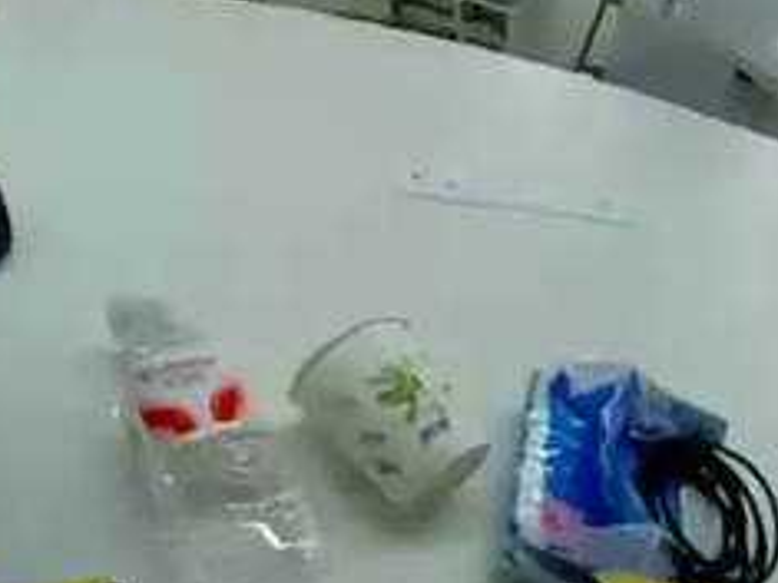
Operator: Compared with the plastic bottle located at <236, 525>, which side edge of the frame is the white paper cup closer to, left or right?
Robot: right
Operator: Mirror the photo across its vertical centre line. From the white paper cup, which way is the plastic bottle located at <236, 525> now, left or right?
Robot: right
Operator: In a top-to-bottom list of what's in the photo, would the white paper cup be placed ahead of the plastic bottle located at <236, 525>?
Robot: yes
